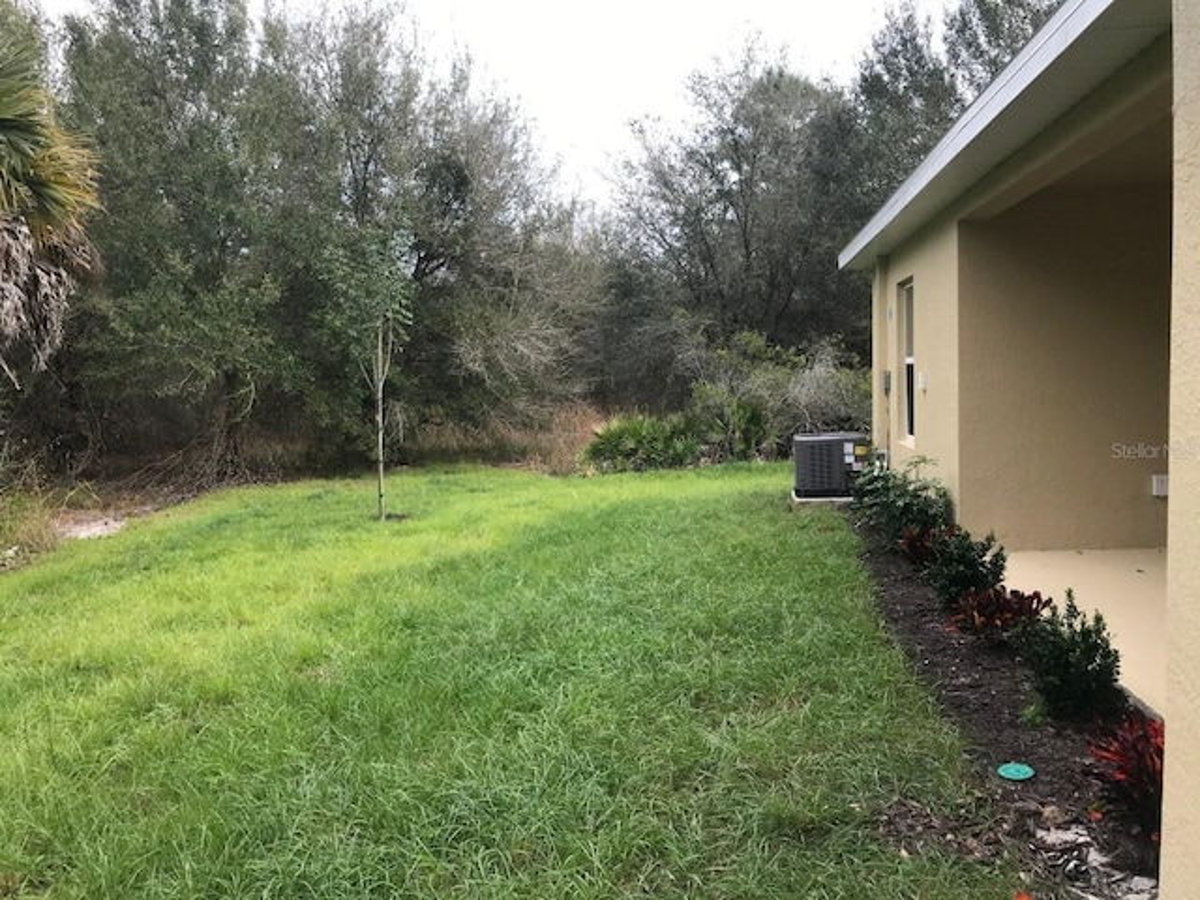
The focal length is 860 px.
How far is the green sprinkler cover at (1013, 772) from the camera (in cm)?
272.9
